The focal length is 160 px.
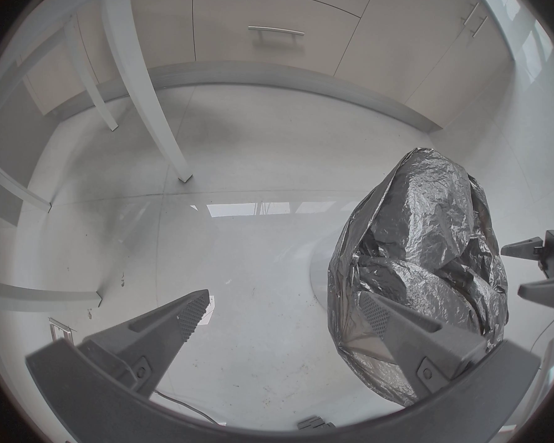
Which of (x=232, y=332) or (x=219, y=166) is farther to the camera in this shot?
(x=219, y=166)

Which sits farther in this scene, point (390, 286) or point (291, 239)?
point (291, 239)

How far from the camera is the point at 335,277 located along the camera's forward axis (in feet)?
0.365

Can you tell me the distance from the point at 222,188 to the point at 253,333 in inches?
11.73

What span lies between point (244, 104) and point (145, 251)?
49.7 cm

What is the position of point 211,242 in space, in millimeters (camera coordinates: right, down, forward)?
(-126, 40, 297)

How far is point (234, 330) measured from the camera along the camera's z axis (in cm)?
25.5

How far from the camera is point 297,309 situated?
0.287 metres

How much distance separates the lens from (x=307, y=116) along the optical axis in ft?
1.543

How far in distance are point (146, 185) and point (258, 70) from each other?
1.689ft

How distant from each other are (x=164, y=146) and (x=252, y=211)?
20.3 cm

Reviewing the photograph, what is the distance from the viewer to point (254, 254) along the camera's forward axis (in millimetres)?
305

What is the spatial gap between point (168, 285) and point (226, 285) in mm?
112

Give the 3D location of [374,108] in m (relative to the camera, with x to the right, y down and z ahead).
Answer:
(0.466, -0.541, 0.595)

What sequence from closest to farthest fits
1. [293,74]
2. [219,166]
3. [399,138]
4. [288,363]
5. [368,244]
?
1. [368,244]
2. [288,363]
3. [219,166]
4. [293,74]
5. [399,138]

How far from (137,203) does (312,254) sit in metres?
0.398

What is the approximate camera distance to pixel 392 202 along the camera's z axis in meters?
0.100

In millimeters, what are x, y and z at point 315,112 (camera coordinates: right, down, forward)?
(133, -384, 489)

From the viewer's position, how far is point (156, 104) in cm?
15.1

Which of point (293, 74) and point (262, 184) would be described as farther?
point (293, 74)

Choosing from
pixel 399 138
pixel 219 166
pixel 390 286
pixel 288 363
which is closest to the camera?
pixel 390 286

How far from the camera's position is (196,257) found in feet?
0.930

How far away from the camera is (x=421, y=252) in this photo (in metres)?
0.074
